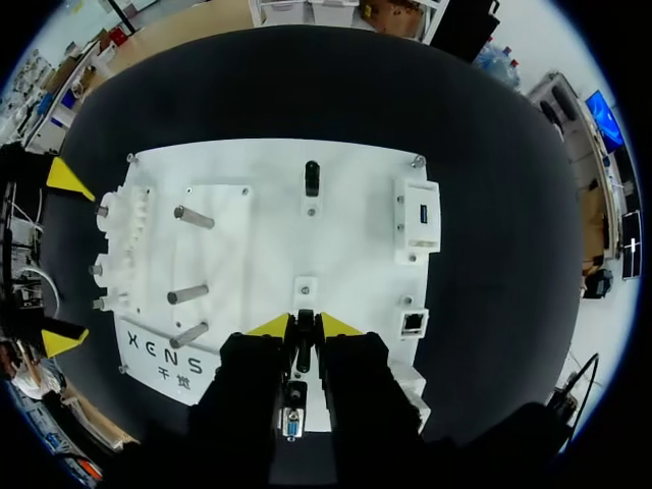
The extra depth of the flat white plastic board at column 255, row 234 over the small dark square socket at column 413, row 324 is 0.9 in.
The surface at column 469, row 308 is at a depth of 5.7 in.
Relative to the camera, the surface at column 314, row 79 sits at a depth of 6.7 in.
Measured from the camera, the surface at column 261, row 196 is 5.9 in away.
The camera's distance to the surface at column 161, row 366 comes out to 5.4 in.
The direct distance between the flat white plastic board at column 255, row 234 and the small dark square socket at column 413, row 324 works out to 4.9 in.
